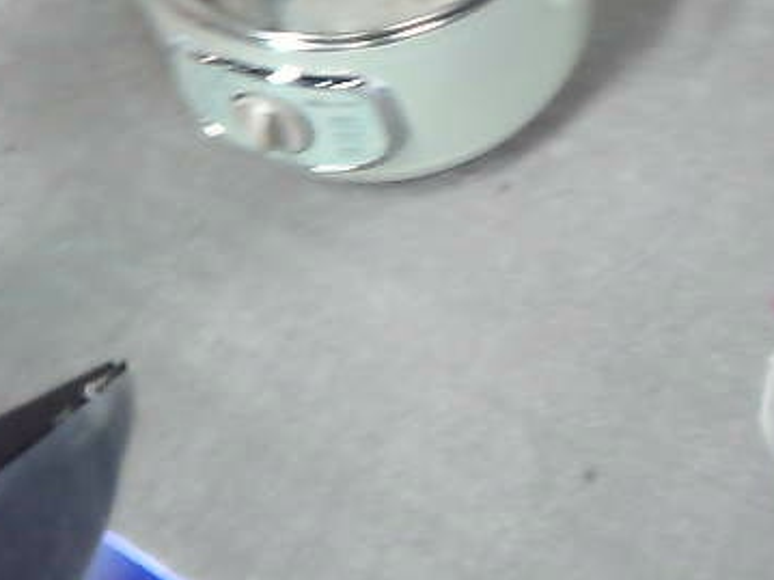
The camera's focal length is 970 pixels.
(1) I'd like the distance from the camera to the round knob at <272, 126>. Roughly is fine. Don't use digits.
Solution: four hundred sixty-five millimetres
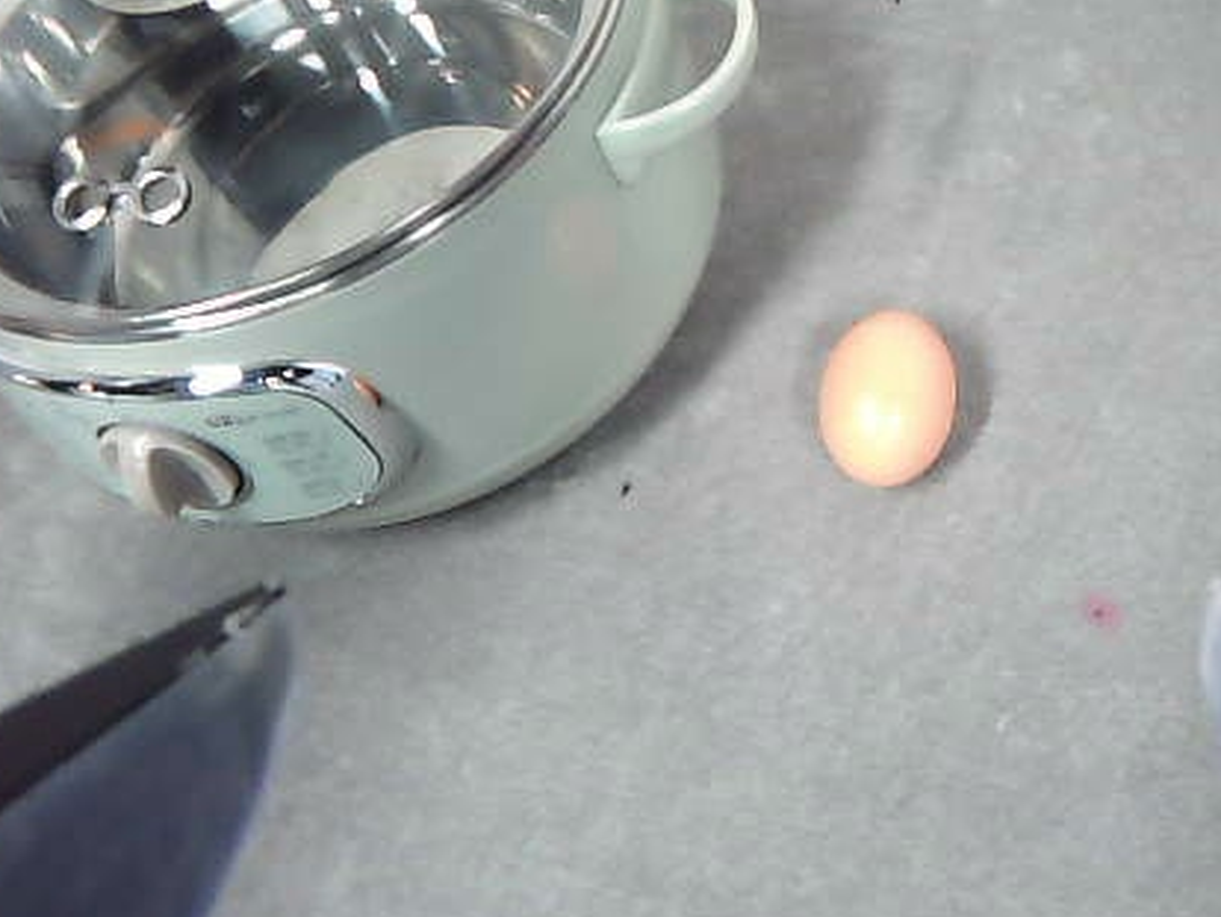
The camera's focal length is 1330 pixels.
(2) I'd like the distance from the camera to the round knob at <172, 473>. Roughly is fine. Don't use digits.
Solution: three hundred seventy-three millimetres
